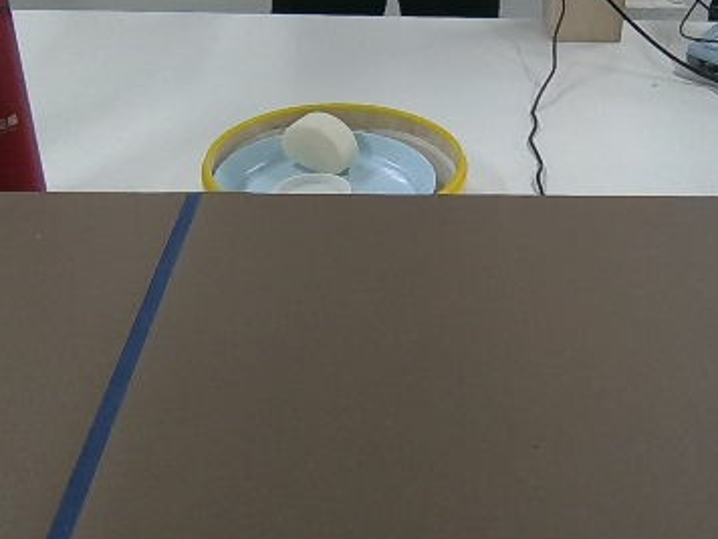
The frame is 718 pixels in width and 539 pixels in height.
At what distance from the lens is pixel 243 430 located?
1.500 feet

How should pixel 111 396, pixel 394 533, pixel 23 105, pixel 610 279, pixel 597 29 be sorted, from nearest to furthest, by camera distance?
pixel 394 533
pixel 111 396
pixel 610 279
pixel 23 105
pixel 597 29

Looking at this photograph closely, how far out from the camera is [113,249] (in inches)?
23.30

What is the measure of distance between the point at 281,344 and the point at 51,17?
90.5 cm

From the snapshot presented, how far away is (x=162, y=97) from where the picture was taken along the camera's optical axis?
1034 millimetres

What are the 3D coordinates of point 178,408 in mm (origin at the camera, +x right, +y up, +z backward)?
(-86, -67, -472)

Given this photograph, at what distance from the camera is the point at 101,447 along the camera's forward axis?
17.78 inches

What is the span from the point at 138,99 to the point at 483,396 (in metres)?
0.684

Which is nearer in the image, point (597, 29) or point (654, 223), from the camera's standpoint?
point (654, 223)

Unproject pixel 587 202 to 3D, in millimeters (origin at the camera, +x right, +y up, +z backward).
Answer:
(156, 45, -627)

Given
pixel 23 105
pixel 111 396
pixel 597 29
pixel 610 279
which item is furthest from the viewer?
pixel 597 29

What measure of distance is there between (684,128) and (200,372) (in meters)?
0.662

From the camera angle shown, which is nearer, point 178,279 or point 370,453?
point 370,453

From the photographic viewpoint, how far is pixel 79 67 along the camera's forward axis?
1114mm

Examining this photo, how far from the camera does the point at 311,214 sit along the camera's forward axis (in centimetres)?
62.1

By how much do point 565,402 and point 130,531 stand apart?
0.209 meters

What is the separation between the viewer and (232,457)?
1.455ft

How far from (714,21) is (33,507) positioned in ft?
3.667

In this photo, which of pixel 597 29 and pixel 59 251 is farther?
pixel 597 29

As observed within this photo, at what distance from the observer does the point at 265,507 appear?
1.370 feet

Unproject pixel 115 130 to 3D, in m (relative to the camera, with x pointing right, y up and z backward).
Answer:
(-0.243, 0.141, -0.968)

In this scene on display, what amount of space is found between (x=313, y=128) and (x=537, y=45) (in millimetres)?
473

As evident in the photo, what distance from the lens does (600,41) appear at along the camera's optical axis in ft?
3.832
